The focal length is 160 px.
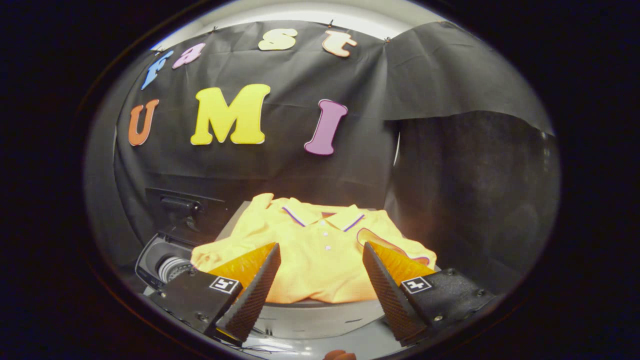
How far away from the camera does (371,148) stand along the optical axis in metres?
0.72

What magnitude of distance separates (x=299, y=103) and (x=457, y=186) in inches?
28.08

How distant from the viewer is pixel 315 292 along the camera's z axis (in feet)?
0.44

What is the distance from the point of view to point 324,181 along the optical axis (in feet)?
2.52

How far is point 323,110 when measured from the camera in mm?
644

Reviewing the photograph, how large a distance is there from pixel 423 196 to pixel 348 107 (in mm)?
551

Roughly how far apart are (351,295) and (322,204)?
2.177ft

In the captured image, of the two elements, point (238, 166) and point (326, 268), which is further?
point (238, 166)

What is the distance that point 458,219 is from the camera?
15.04 inches

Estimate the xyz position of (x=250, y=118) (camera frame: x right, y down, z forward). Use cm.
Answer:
(-30.6, -30.4, 57.0)

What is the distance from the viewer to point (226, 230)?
0.26 meters

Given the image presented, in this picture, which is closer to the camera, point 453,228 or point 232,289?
point 232,289

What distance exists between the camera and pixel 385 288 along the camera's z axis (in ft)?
0.25

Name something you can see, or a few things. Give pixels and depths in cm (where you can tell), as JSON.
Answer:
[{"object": "yellow polo shirt", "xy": [315, 249], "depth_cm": 22.2}, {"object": "washing machine", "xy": [162, 260]}]

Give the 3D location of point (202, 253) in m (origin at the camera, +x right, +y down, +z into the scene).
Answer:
(-0.159, 0.107, 0.143)

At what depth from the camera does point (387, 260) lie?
0.10 m

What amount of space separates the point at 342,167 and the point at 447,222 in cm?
54.0

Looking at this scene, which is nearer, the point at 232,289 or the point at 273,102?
the point at 232,289
